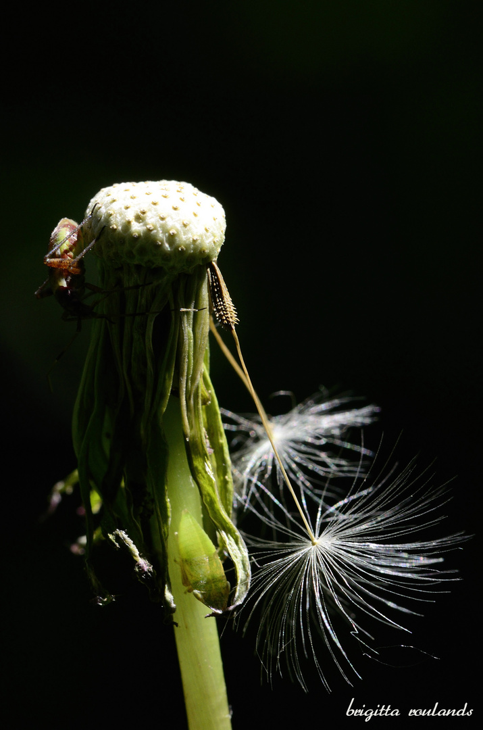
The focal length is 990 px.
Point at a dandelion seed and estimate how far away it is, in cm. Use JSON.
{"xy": [343, 569], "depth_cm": 5.7}
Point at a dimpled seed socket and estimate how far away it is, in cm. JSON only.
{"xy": [155, 226], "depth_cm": 5.0}
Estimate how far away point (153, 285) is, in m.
0.051
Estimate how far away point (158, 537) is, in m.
0.053
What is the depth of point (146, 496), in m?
0.053
